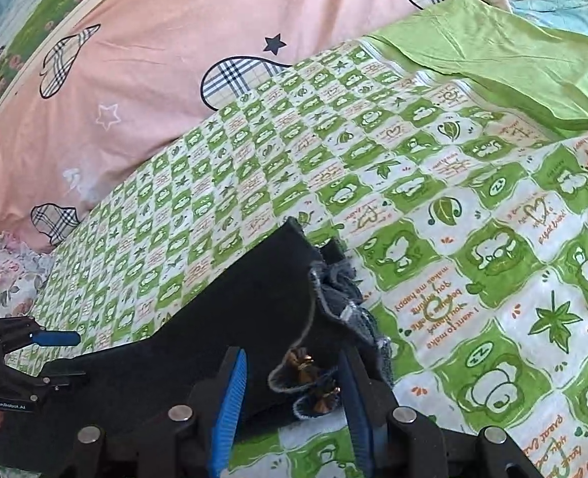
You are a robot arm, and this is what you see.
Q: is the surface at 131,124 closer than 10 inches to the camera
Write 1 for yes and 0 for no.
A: 0
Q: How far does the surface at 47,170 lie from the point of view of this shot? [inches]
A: 21.0
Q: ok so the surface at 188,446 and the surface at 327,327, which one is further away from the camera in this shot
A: surface at 327,327
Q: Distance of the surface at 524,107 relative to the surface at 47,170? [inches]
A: 32.6
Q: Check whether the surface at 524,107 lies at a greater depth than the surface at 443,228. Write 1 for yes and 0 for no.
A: 1
